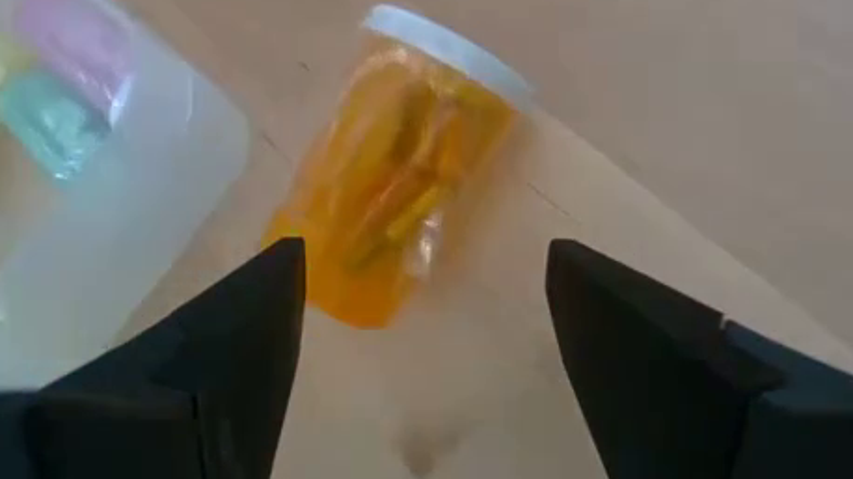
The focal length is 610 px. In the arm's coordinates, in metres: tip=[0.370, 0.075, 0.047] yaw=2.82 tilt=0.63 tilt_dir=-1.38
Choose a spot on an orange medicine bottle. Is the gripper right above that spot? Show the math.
Orange medicine bottle: pixel (399, 177)
Spot straight below the gripper: (491, 266)
Error right in the picture ~ -0.013 m
Error up in the picture ~ 0.019 m
Picture right, in the arm's axes = (cos(yaw), sin(yaw)) = (cos(2.82), sin(2.82)) = (-0.949, 0.316)
Picture up, in the arm's axes = (-sin(yaw), cos(yaw)) = (-0.316, -0.949)
Move = error right * picture right + error up * picture up = -0.013 * (-0.949, 0.316) + 0.019 * (-0.316, -0.949) = (0.006, -0.022) m
New position = tip + move = (0.370, 0.075) + (0.006, -0.022) = (0.376, 0.053) m
Distance to move = sqrt(0.006**2 + (-0.022)**2) = 0.023 m
Lined up (within 0.02 m)? 0.023 >= 0.02, so no
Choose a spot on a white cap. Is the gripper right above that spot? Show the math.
White cap: pixel (446, 53)
Spot straight below the gripper: (491, 266)
Error right in the picture ~ -0.002 m
Error up in the picture ~ 0.046 m
Picture right, in the arm's axes = (cos(yaw), sin(yaw)) = (cos(2.82), sin(2.82)) = (-0.949, 0.316)
Picture up, in the arm's axes = (-sin(yaw), cos(yaw)) = (-0.316, -0.949)
Move = error right * picture right + error up * picture up = -0.002 * (-0.949, 0.316) + 0.046 * (-0.316, -0.949) = (-0.013, -0.044) m
New position = tip + move = (0.370, 0.075) + (-0.013, -0.044) = (0.357, 0.031) m
Distance to move = sqrt((-0.013)**2 + (-0.044)**2) = 0.046 m
Lined up (within 0.02 m)? 0.046 >= 0.02, so no
